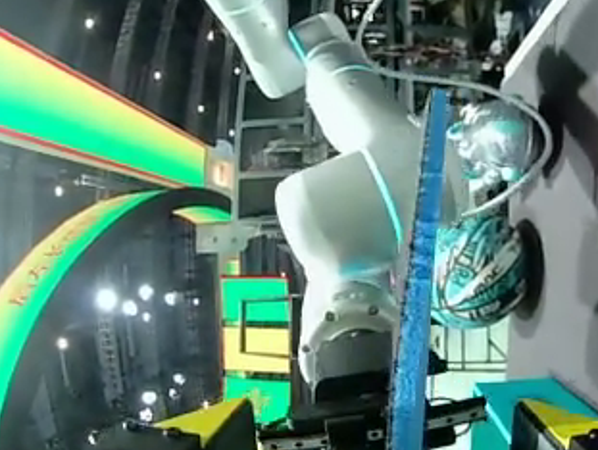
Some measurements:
Relative to point (550, 254), how far back does point (527, 220) sit, in m?
Answer: 0.118 m.
Relative to point (352, 377), how far back does point (266, 150) sit, in m?
Answer: 2.153 m.
Relative to point (518, 58), how far back does point (464, 8) sit, in m?
Answer: 1.754 m.
Estimate how far from the lens point (529, 137) is. Give it in m.
Answer: 0.547 m.
How much distance lies between point (550, 254) and point (266, 150), point to point, in m?
Answer: 1.968 m.
